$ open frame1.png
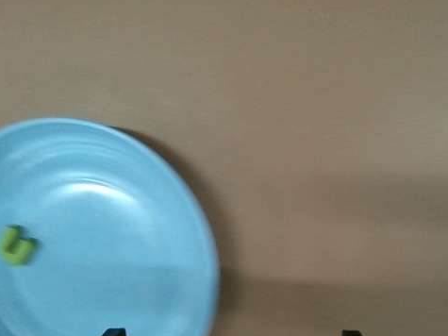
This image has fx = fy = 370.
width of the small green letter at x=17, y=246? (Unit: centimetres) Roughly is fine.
3

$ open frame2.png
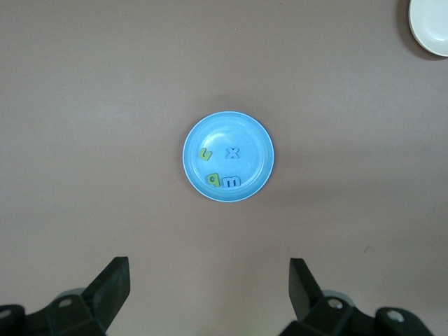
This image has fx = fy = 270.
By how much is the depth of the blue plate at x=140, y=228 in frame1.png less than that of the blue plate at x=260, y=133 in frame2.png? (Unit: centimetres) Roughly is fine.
34

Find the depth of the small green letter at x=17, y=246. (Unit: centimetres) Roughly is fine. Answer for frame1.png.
26

